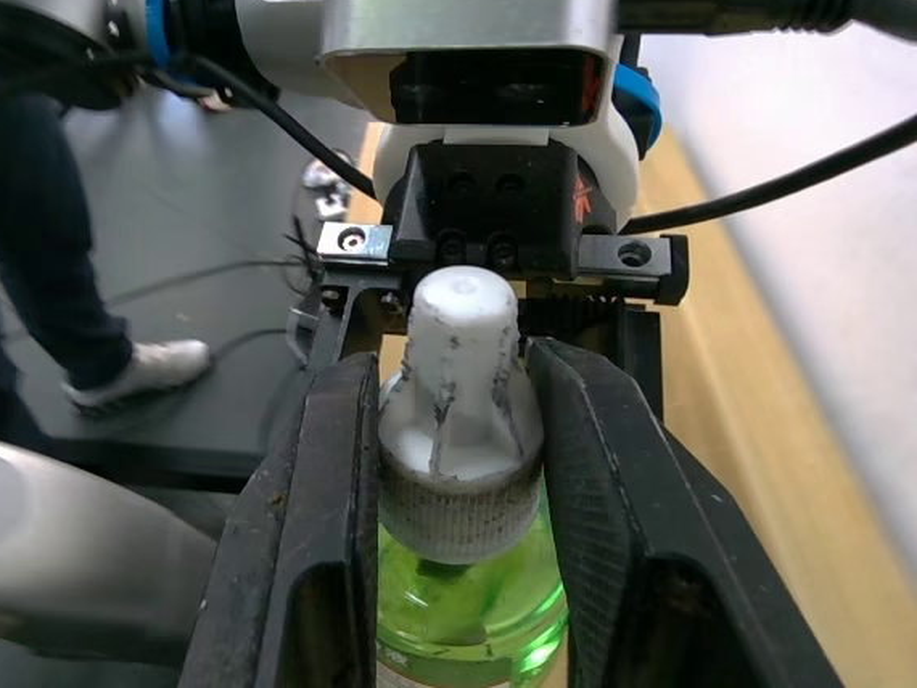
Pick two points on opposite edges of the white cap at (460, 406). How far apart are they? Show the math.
Real span: about 4.5 cm
Edges: (460, 267), (460, 563)
Span in pixels = 563 - 267 = 296 px
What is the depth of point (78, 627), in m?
0.335
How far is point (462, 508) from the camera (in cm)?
8.9
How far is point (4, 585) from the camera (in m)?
0.305
